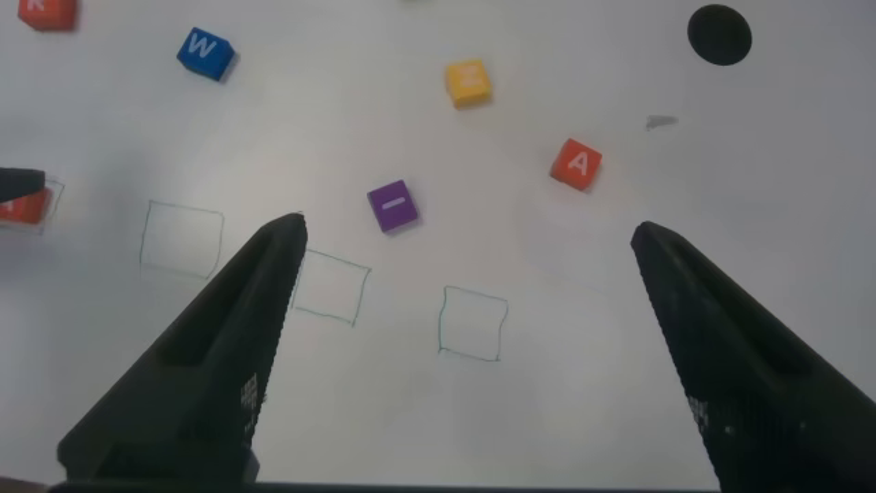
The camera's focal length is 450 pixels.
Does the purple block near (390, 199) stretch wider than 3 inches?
Nope.

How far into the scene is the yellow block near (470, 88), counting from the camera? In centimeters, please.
35.1 centimeters.

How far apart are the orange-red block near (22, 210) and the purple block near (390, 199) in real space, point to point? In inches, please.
10.3 inches.

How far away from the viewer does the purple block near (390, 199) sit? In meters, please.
0.333 meters.

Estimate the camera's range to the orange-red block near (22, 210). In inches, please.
12.4 inches.

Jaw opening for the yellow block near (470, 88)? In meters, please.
0.033 meters.

